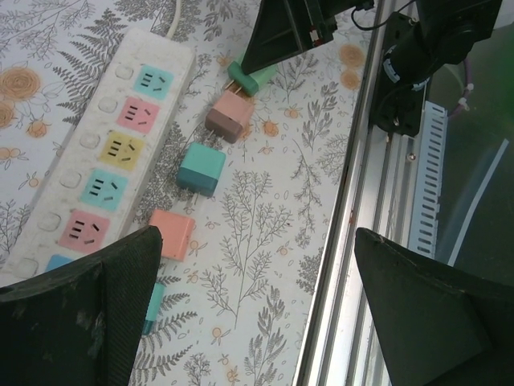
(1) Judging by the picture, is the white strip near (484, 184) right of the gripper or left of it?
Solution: right
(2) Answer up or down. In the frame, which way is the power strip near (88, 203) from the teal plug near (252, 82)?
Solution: down
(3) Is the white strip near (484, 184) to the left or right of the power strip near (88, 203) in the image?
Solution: right
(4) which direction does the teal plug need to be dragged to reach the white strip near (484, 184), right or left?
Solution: right
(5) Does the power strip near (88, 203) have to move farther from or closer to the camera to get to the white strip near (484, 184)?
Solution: farther
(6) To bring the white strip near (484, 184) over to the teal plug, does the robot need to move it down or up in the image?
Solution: up
